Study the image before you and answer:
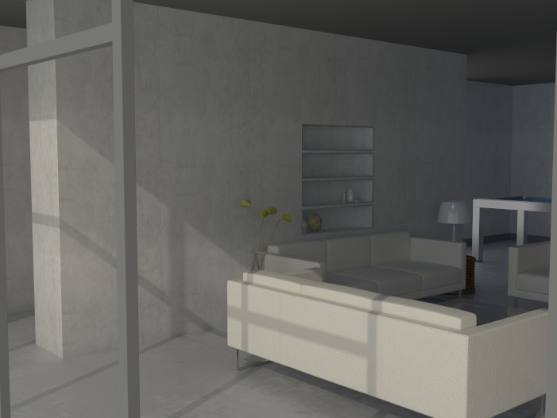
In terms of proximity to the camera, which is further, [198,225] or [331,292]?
[198,225]

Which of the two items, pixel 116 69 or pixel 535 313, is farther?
pixel 535 313

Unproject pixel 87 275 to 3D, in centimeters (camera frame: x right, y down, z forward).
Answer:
(-134, 47, 502)

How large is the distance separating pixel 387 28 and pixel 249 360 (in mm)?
3104

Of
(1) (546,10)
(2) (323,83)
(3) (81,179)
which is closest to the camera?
(3) (81,179)

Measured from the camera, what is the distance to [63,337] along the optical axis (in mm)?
4932

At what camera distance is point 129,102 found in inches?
73.9

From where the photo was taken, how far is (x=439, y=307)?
3.47m

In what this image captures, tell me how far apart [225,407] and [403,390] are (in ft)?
3.45

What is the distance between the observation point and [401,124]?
7.06m

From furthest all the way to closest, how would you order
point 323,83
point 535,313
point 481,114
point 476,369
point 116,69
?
point 481,114, point 323,83, point 535,313, point 476,369, point 116,69

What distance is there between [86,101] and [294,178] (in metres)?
1.99

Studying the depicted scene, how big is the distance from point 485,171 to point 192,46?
22.0 feet

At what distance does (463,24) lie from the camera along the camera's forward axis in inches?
231

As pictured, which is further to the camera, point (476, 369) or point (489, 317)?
point (489, 317)

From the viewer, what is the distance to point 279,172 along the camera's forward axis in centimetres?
608

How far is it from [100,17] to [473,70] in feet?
18.6

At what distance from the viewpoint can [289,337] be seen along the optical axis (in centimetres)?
416

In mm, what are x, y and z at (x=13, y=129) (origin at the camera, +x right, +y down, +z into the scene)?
(-2316, -691, 6248)

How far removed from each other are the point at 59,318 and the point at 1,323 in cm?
229

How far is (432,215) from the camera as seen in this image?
294 inches

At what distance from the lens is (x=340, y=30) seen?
6224 mm

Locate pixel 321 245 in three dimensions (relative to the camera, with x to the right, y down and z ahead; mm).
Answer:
(375, 322, 6125)
